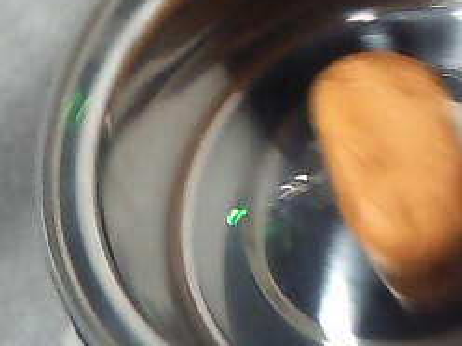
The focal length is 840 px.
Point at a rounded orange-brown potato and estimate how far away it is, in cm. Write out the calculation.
Position in the image: (401, 173)
Edges: (358, 53), (446, 297)
Apparent span = sqrt((446 - 358)^2 + (297 - 53)^2) = 259 px
Actual span: about 10.0 cm
Distance = focal length * actual span / apparent span = 840 * 10.0 / 259 = 32.4 cm
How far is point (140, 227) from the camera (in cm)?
32.6
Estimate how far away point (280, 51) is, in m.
0.365
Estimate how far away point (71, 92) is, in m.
0.321
